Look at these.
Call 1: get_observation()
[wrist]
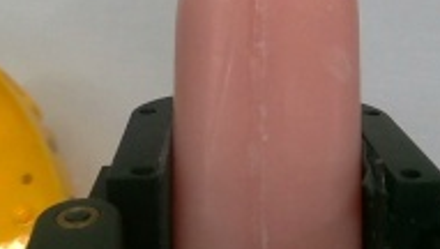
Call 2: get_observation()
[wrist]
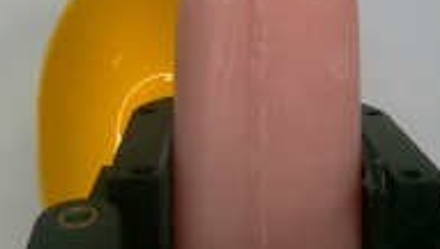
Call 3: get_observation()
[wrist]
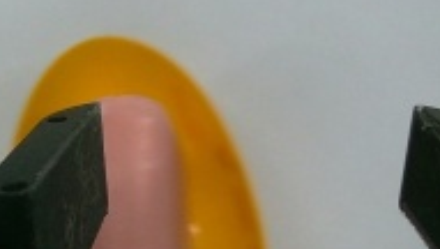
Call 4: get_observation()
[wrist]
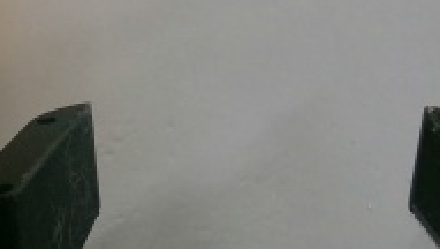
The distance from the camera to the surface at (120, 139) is 14 cm.
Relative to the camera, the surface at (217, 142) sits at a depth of 15 cm.
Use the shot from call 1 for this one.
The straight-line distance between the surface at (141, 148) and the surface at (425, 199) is 5 cm.
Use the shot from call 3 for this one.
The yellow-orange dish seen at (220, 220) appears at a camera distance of 16 cm.
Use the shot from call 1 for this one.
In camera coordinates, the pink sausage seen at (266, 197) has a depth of 7 cm.
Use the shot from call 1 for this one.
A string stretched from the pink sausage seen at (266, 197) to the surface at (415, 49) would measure 17 cm.
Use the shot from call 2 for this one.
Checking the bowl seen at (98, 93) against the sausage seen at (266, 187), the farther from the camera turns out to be the bowl.
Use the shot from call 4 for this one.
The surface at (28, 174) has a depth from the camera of 8 cm.
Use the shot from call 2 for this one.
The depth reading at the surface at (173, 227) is 8 cm.
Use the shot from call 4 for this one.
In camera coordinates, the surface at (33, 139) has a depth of 9 cm.
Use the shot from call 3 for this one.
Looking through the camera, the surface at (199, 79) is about 22 cm away.
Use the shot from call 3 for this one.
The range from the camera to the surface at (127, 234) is 13 cm.
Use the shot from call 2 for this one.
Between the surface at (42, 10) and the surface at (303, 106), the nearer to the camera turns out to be the surface at (303, 106).
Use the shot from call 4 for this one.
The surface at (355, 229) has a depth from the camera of 14 cm.
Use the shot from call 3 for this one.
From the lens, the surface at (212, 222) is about 17 cm away.
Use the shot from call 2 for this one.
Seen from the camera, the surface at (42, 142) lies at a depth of 14 cm.
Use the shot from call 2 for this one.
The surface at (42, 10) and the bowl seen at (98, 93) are 7 cm apart.
